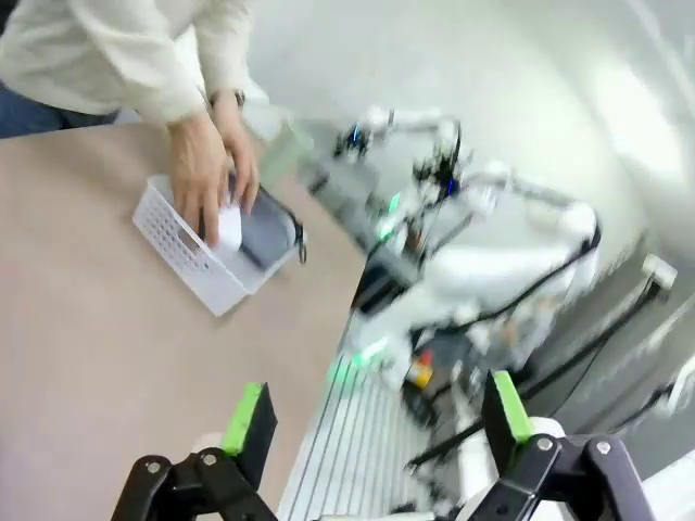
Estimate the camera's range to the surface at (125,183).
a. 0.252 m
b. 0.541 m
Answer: b.
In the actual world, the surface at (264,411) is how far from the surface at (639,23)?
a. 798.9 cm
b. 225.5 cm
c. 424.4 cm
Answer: b.
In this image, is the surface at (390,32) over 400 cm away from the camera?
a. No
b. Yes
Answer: a.
